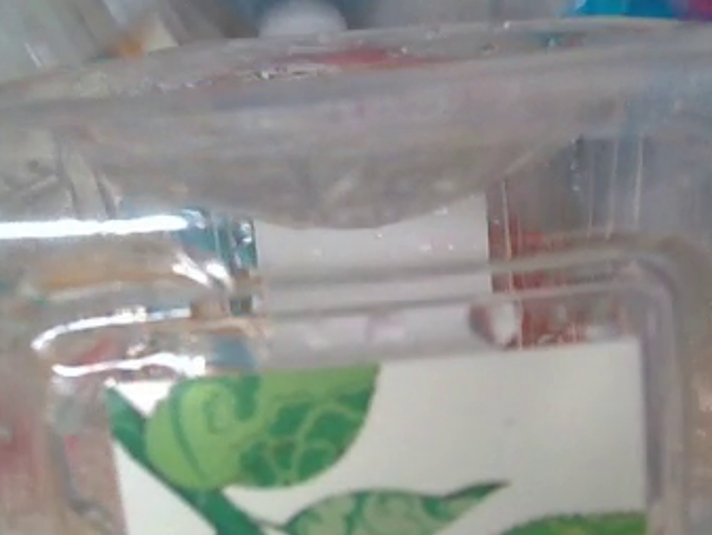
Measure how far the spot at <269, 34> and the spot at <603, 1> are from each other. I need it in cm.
11.7cm.
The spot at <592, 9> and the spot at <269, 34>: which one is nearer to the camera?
The spot at <592, 9>.
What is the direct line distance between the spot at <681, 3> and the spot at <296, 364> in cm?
20.9cm.
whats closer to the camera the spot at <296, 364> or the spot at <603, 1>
The spot at <296, 364>.
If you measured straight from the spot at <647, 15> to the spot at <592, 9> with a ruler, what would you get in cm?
1.6cm.
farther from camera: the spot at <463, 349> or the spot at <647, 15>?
The spot at <647, 15>.
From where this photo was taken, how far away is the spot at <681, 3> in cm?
22.8cm.
